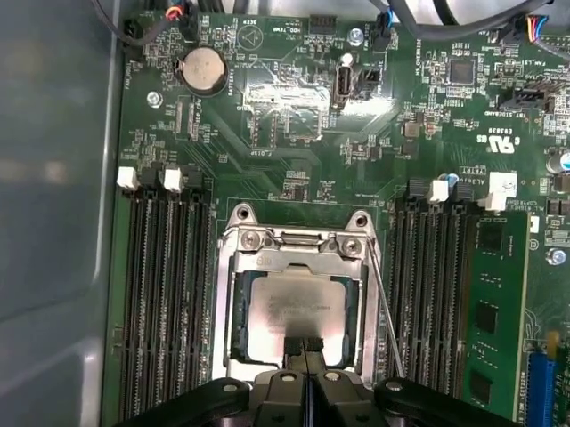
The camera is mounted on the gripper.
How far does the camera sit from the cpu cover located at 294,254?

16.1cm.

how far between the cpu cover located at 294,254 and point 383,120

7.6cm.

Please estimate how far point 276,62 lies from point 196,199.

7.6cm.

How far off is point 450,111 from whoever took this picture?

16.7cm.

Measure the straight-line distance from point 175,78 to point 245,369.

14.0cm.

depth from camera for point 196,199

15.8cm.

